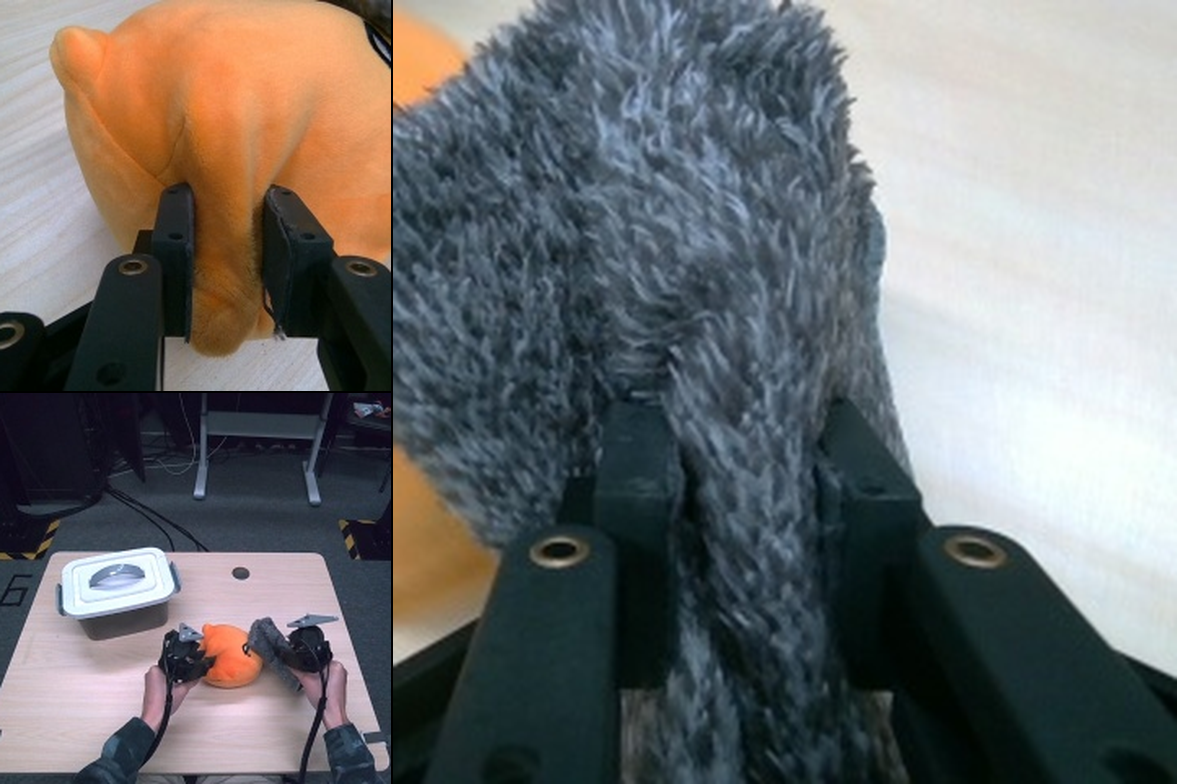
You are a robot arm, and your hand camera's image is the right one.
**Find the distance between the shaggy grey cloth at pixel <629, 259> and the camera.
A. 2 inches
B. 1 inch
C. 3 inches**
C. 3 inches

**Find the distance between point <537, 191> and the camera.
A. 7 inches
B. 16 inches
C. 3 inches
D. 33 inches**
C. 3 inches

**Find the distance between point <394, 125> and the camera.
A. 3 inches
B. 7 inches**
A. 3 inches

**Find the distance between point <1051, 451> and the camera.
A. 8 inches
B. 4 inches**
A. 8 inches

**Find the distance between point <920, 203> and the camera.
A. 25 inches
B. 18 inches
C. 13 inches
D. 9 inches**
D. 9 inches

